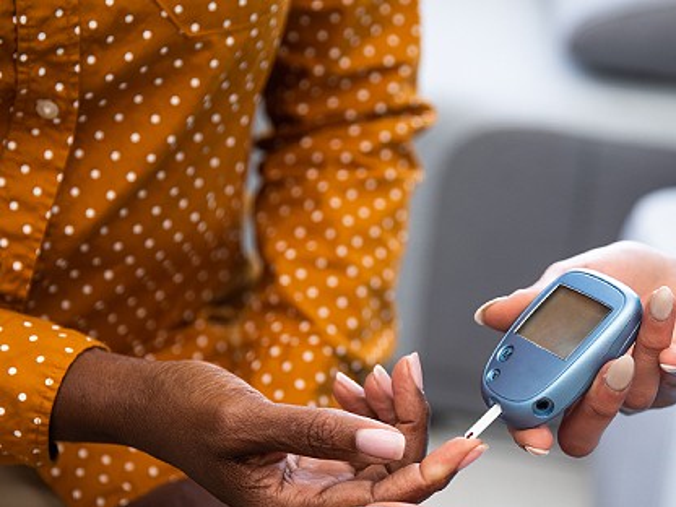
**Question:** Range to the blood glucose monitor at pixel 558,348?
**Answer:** The blood glucose monitor at pixel 558,348 sits about 894 millimeters away.

